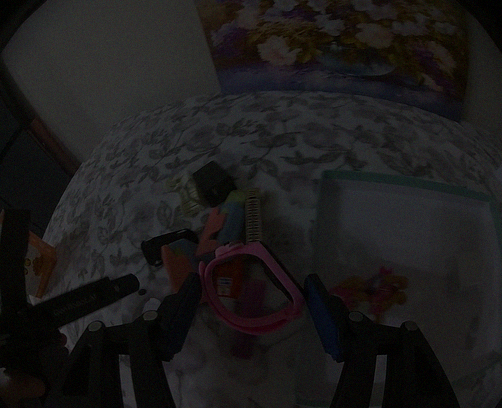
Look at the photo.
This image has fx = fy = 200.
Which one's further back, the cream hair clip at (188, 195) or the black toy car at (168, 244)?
cream hair clip
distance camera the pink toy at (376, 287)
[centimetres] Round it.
14
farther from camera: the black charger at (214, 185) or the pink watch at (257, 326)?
black charger
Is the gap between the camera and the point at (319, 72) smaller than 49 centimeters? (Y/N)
Y
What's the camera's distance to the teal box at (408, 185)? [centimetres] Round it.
19
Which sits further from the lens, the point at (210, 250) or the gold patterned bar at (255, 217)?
gold patterned bar at (255, 217)
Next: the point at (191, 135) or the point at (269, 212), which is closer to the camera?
point at (269, 212)
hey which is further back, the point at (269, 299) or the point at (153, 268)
point at (153, 268)
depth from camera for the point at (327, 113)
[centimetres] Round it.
32
